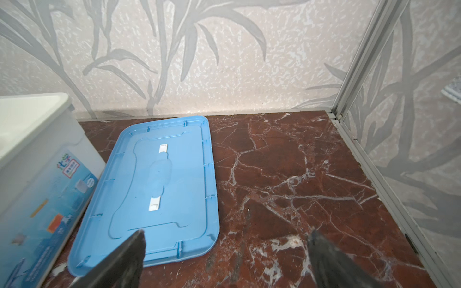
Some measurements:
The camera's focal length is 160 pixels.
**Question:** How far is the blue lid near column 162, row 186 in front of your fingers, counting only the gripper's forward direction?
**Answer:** Approximately 20.9 centimeters.

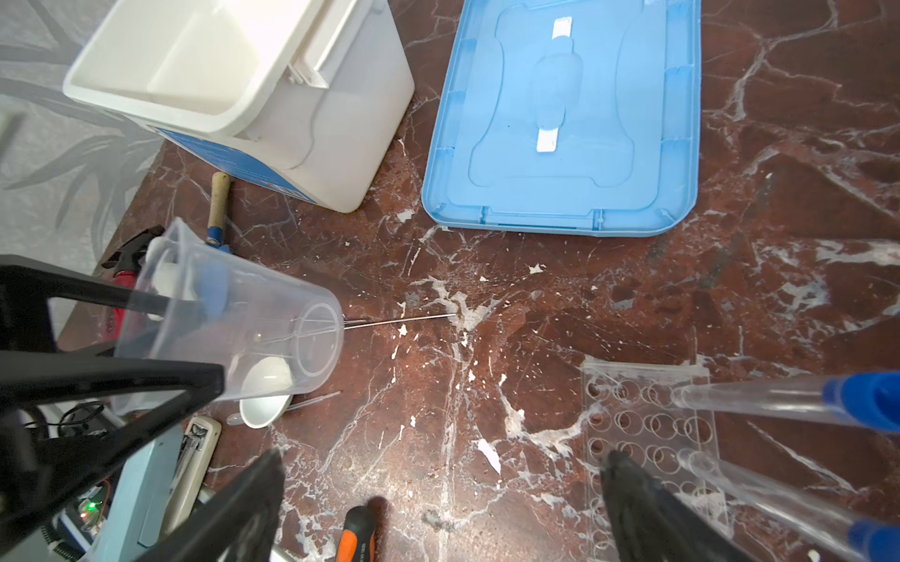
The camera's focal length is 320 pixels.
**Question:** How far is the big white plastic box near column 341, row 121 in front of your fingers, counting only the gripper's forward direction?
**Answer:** Approximately 28.3 centimeters.

